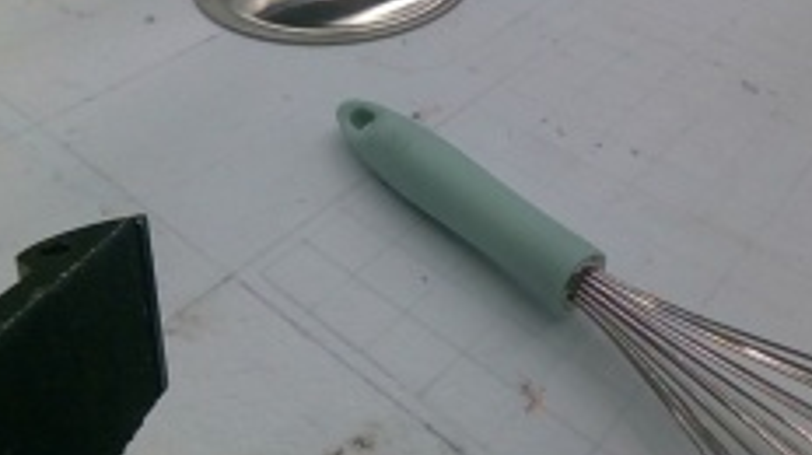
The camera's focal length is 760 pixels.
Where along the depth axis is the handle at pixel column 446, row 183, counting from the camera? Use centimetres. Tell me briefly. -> Looking through the camera, the handle at pixel column 446, row 183 is about 25.7 cm away.
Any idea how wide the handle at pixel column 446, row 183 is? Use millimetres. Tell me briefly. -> The handle at pixel column 446, row 183 has a width of 23 mm.
